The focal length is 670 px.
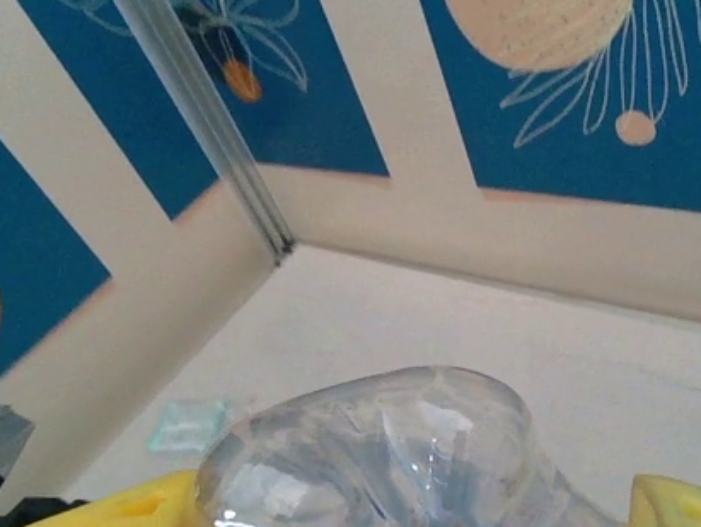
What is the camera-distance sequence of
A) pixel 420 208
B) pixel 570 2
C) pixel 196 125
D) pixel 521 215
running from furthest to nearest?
pixel 196 125, pixel 420 208, pixel 521 215, pixel 570 2

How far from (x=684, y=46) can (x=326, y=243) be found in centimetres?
62.1

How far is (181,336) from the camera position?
3.239ft

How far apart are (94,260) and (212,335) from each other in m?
0.204

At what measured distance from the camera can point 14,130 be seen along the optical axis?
782 millimetres

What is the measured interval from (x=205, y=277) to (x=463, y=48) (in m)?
0.539

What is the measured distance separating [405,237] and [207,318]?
1.080ft

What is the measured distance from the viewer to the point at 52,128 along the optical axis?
0.810 m

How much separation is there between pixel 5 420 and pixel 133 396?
28.06 inches

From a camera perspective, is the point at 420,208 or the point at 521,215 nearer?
the point at 521,215

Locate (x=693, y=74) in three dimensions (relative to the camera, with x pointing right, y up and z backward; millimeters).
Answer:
(269, 149, -503)

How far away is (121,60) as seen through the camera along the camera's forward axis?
0.858 m

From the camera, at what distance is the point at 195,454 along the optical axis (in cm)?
77.6

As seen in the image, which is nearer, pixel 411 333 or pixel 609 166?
pixel 609 166

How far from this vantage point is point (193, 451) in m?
0.782

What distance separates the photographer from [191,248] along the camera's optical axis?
0.977 meters

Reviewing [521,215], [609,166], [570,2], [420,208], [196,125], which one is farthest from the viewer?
[196,125]

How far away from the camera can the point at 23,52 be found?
77.5cm

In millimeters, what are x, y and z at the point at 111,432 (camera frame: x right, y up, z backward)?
(-314, -224, -915)

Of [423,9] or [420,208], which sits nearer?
[423,9]

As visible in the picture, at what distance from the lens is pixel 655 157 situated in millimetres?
574

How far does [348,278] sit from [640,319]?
1.287 ft

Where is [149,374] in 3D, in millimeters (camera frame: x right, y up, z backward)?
(-277, -154, -956)
